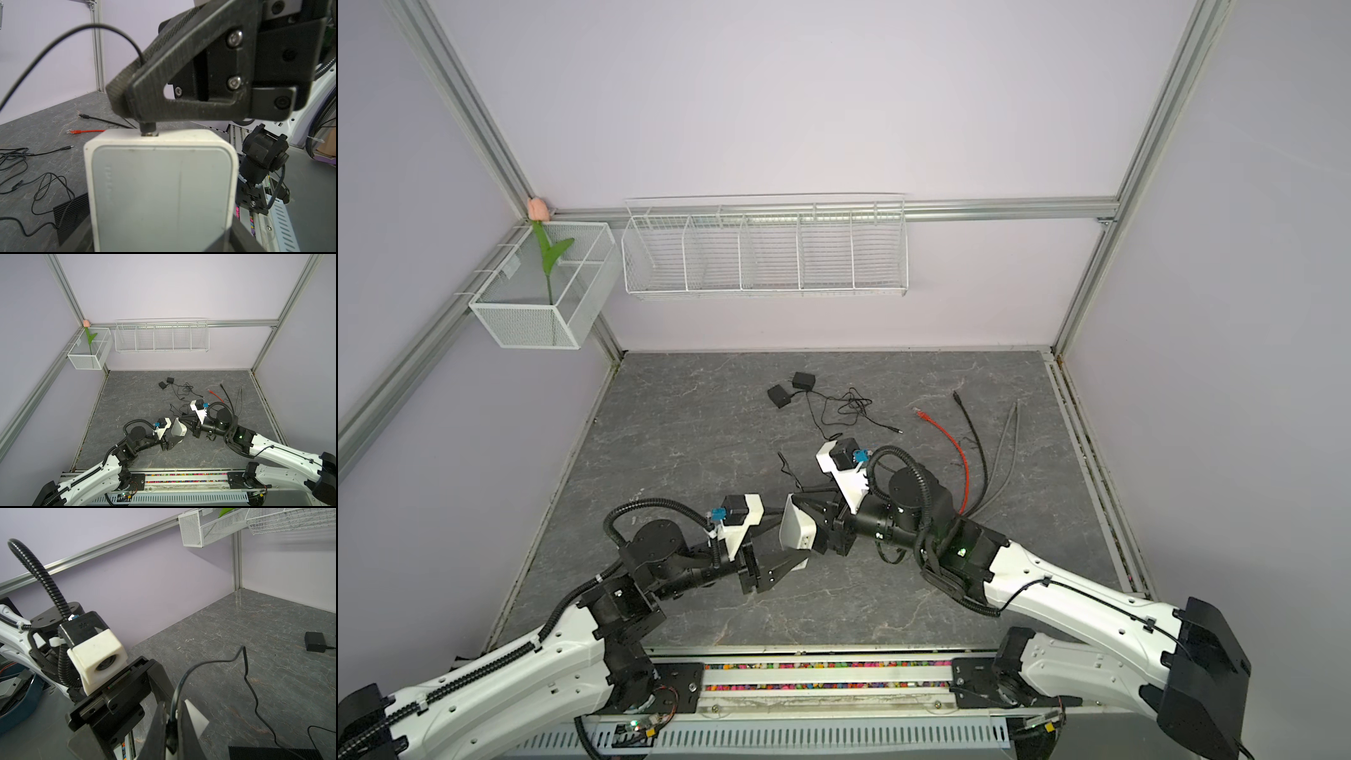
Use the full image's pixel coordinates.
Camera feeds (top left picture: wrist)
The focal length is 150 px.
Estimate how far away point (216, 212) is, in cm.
7.1
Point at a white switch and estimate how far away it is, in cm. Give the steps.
Position in the image: (160, 195)
Endpoints: (88, 197), (234, 197)
Span in the image = 234 - 88 = 146 px
True span ≈ 6.9 cm
Depth = focal length * true span / span in the image = 150 * 6.9 / 146 = 7.1 cm
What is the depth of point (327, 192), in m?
0.425
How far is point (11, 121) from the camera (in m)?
0.503
